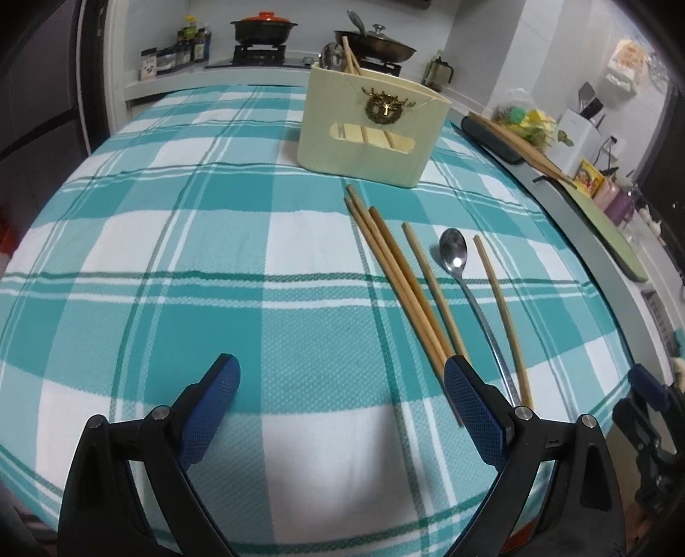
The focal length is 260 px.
Taking 600 mm as the threshold, is the cream utensil holder at (373, 128) beyond it from the camera?
Options: No | Yes
No

Length of the straight line joining the cream utensil holder at (373, 128) and the metal spoon at (455, 257)?
Options: 37 mm | 159 mm | 77 mm | 18 mm
159 mm

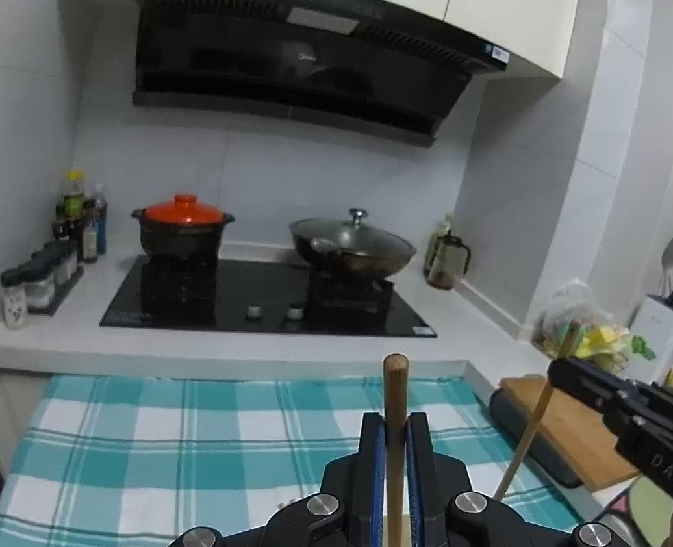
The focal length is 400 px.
Taking 200 mm as the threshold, is the teal checked tablecloth at (134, 477) beyond it from the camera?
Options: No | Yes
Yes

Length of the straight line joining the lidded wok at (352, 246) and the orange-lidded pot at (183, 227)?
Options: 84 mm | 228 mm | 375 mm | 138 mm
375 mm

